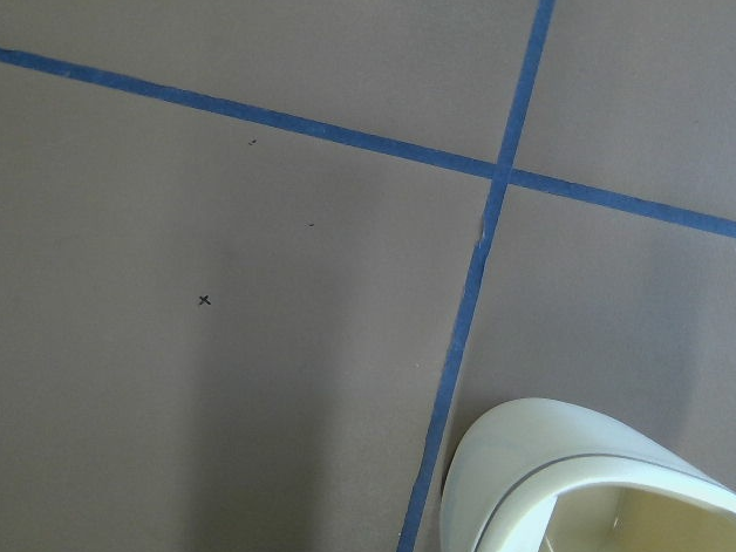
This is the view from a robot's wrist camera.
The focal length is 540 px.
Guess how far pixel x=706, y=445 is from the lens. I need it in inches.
Looks like 13.7 inches.
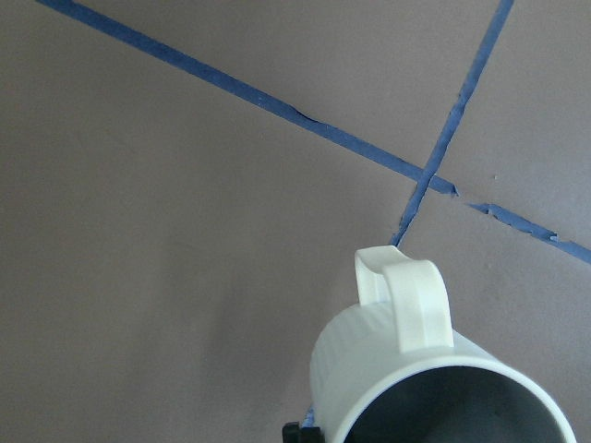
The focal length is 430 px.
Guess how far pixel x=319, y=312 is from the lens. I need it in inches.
Looks like 12.8 inches.
